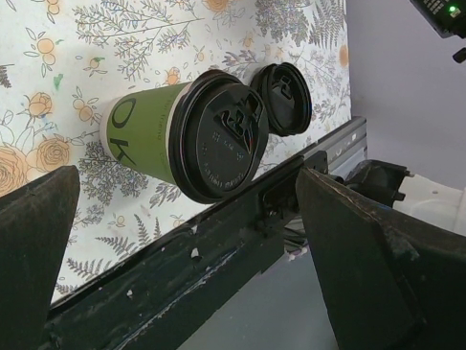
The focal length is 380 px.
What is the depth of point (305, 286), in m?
0.627
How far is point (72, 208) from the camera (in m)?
0.144
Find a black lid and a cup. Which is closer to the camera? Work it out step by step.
Black lid: pixel (280, 84), depth ≈ 48.0 cm
Cup: pixel (195, 136), depth ≈ 23.2 cm
Depths: 23.2 < 48.0
Closer to the camera: cup
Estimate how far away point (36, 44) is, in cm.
27.4
